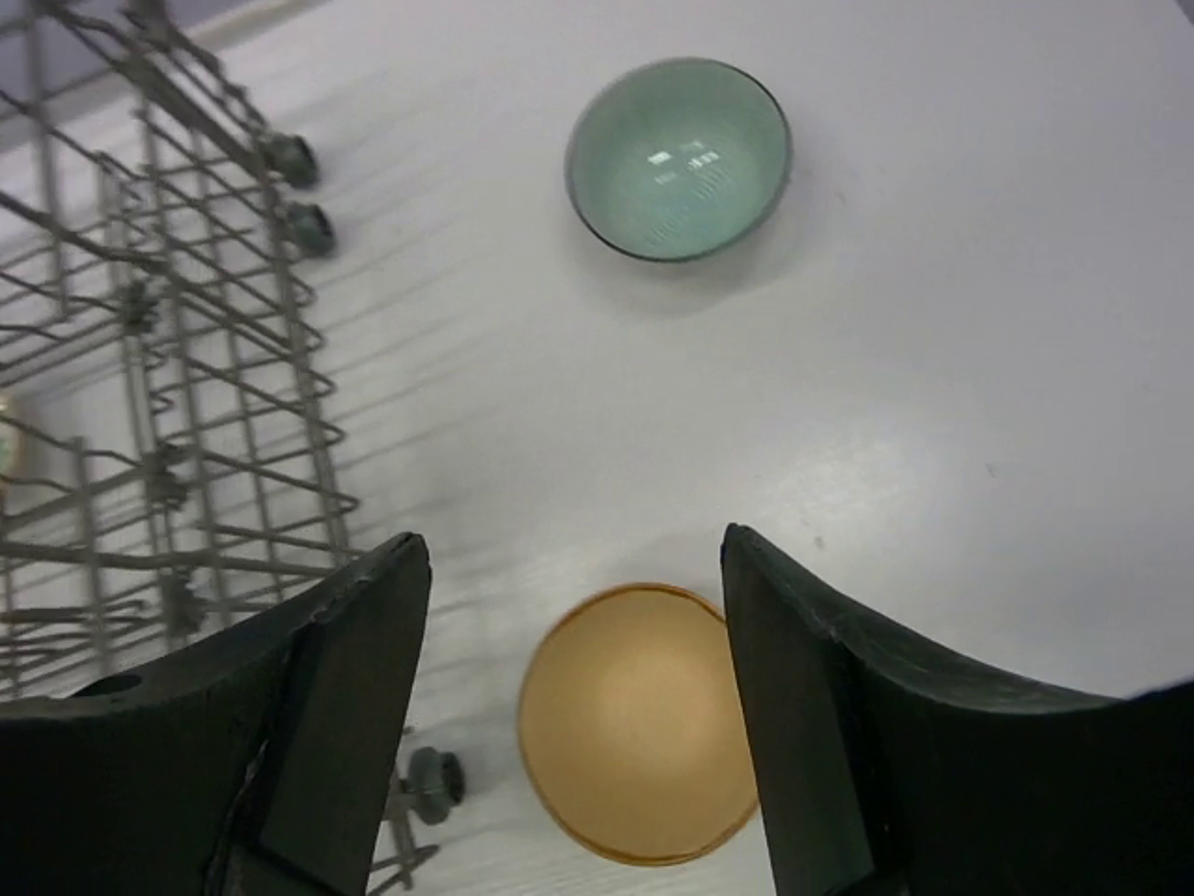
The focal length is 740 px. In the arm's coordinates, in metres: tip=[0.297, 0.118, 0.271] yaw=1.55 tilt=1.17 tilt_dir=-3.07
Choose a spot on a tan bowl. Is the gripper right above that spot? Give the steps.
Tan bowl: at (631, 732)
Going straight down, the gripper lands at: (688, 612)
Gap right in the image ≈ -0.035 m
Gap up in the image ≈ -0.054 m
Image right, in the arm's axes = (cos(yaw), sin(yaw)) = (cos(1.55), sin(1.55)) = (0.021, 1.000)
Image up, in the arm's axes = (-sin(yaw), cos(yaw)) = (-1.000, 0.021)
Move = gap right * image right + gap up * image up = -0.035 * (0.021, 1.000) + (-0.054) * (-1.000, 0.021) = (0.053, -0.036) m
Goal = tip + move = (0.297, 0.118) + (0.053, -0.036) = (0.350, 0.082) m
Length of the move = sqrt(0.053^2 + (-0.036)^2) = 0.064 m
Lined up (within 0.02 m)? 0.064 >= 0.02, so no
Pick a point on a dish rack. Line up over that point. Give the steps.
Dish rack: at (172, 499)
Going straight down, the gripper lands at: (688, 612)
Gap right in the image ≈ -0.292 m
Gap up in the image ≈ 0.071 m
Image right, in the arm's axes = (cos(yaw), sin(yaw)) = (cos(1.55), sin(1.55)) = (0.021, 1.000)
Image up, in the arm's axes = (-sin(yaw), cos(yaw)) = (-1.000, 0.021)
Move = gap right * image right + gap up * image up = -0.292 * (0.021, 1.000) + 0.071 * (-1.000, 0.021) = (-0.077, -0.291) m
Goal = tip + move = (0.297, 0.118) + (-0.077, -0.291) = (0.220, -0.173) m
Length of the move = sqrt((-0.077)^2 + (-0.291)^2) = 0.301 m
Lined up to begin with (within 0.02 m)? 0.301 >= 0.02, so no
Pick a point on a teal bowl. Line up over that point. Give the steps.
Teal bowl: at (681, 148)
Going straight down, the gripper lands at: (688, 612)
Gap right in the image ≈ 0.008 m
Gap up in the image ≈ 0.241 m
Image right, in the arm's axes = (cos(yaw), sin(yaw)) = (cos(1.55), sin(1.55)) = (0.021, 1.000)
Image up, in the arm's axes = (-sin(yaw), cos(yaw)) = (-1.000, 0.021)
Move = gap right * image right + gap up * image up = 0.008 * (0.021, 1.000) + 0.241 * (-1.000, 0.021) = (-0.241, 0.013) m
Goal = tip + move = (0.297, 0.118) + (-0.241, 0.013) = (0.056, 0.131) m
Length of the move = sqrt((-0.241)^2 + 0.013^2) = 0.241 m
Lined up to begin with (within 0.02 m)? 0.241 >= 0.02, so no
